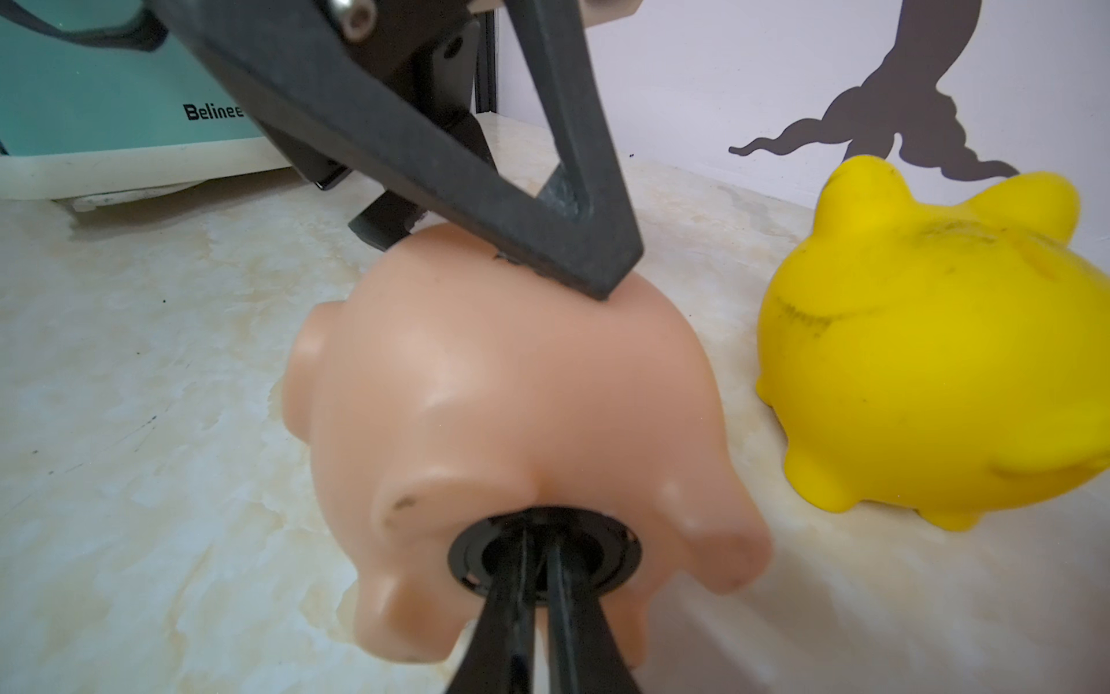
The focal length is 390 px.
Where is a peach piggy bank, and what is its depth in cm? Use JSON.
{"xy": [483, 394], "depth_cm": 7.4}
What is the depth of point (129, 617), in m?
0.126
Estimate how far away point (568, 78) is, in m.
0.079
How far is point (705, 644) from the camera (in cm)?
12.8
